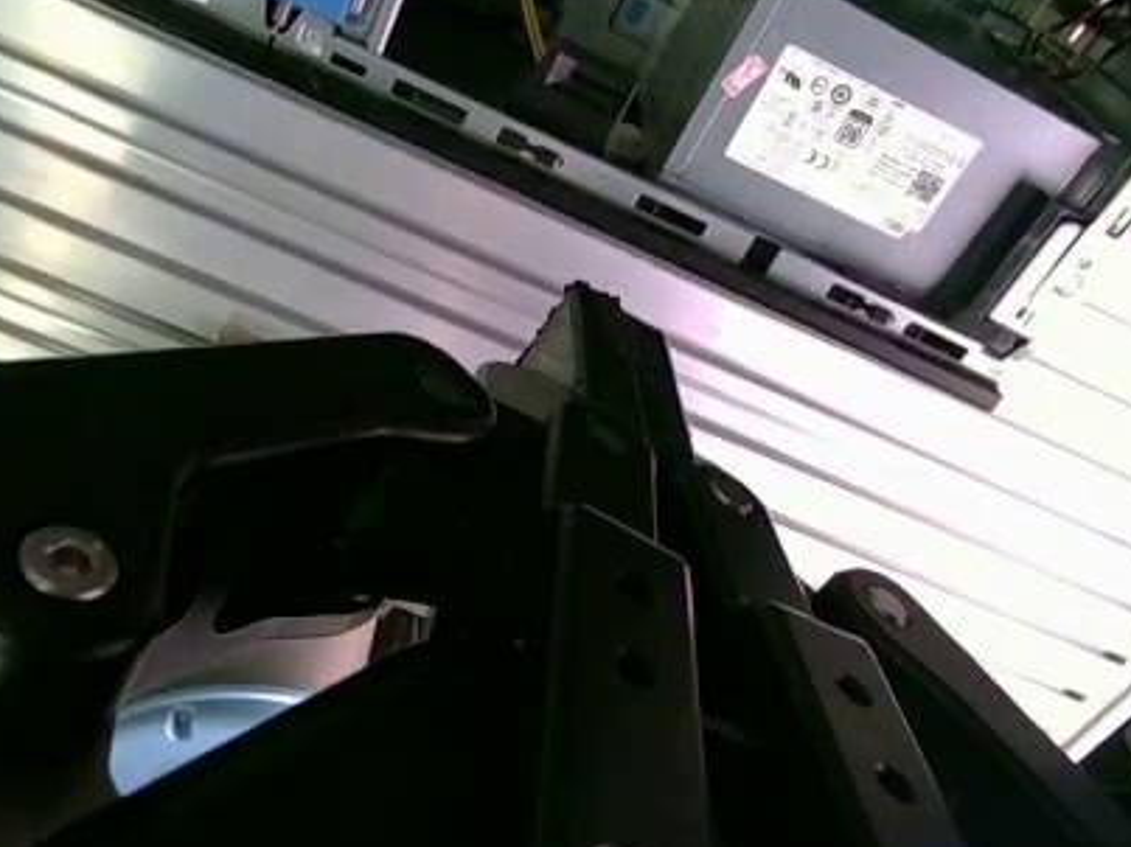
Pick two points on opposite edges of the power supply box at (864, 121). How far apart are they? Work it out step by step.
True size ≈ 8.0 cm
Edges: (792, 245), (914, 37)
Apparent size = √((914 − 792)² + (245 − 37)²) = 241 px
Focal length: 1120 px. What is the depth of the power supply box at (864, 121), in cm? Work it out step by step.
Depth = focal length × true size / apparent size = 1120 × 8.0 / 241 = 37.2 cm
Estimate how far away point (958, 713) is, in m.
0.109
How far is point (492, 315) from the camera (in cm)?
61.4
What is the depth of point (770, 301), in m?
0.406
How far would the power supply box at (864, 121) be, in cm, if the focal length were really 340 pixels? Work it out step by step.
Depth = focal length × true size / apparent size = 340 × 8.0 / 241 = 11.3 cm
